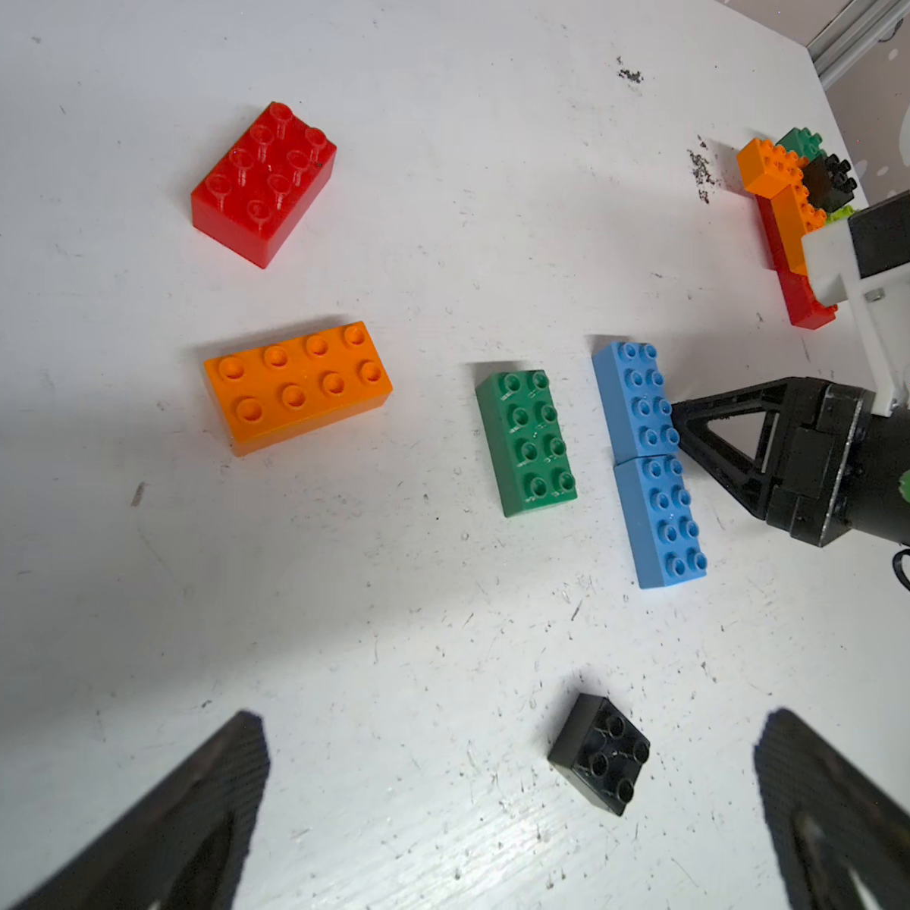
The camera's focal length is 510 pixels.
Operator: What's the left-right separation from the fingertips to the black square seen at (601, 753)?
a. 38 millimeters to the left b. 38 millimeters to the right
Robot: b.
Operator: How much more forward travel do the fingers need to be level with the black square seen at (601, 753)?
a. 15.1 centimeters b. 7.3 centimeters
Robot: b.
